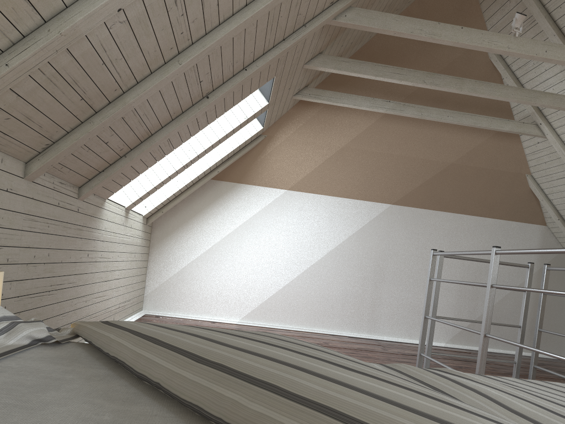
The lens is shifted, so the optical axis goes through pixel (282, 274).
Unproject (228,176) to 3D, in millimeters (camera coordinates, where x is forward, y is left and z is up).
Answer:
(4434, 492, 902)

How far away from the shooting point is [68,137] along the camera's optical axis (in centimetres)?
174

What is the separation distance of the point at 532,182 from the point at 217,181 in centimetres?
289

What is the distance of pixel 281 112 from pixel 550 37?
1941 millimetres

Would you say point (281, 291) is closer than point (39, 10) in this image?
No

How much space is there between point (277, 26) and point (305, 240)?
2.52m

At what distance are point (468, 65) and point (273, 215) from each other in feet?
6.62

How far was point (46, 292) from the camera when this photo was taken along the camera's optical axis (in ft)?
6.80

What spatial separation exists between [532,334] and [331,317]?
2030 mm

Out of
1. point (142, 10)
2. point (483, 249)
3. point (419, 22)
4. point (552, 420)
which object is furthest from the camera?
point (483, 249)

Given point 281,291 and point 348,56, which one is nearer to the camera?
point 348,56

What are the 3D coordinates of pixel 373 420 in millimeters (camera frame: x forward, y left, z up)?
(345, -65, -103)

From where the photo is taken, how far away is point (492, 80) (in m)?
3.92

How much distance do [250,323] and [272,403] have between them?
4139 mm

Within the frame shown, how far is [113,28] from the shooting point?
4.47 feet

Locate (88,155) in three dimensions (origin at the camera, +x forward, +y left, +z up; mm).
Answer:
(2049, 821, 503)

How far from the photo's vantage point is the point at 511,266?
4764 millimetres

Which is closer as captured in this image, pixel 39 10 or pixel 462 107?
pixel 39 10

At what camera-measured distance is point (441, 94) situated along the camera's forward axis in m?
3.99

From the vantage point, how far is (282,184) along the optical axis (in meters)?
4.48

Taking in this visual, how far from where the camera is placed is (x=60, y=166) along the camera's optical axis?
1.95 m

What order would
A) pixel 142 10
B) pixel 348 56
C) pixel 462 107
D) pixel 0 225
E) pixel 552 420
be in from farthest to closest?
pixel 462 107
pixel 348 56
pixel 0 225
pixel 142 10
pixel 552 420

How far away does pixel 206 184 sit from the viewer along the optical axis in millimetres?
4448
